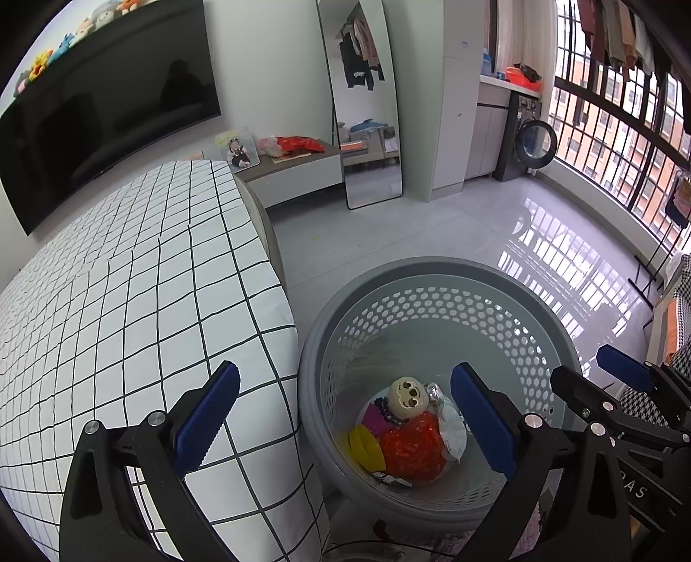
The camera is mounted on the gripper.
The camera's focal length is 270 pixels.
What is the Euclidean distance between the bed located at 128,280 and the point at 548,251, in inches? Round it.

75

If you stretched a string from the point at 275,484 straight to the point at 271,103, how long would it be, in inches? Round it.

61

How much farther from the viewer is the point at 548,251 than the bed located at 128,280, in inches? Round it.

42

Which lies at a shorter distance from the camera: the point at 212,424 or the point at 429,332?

point at 212,424

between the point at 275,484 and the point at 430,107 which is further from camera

point at 430,107

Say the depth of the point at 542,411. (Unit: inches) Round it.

8

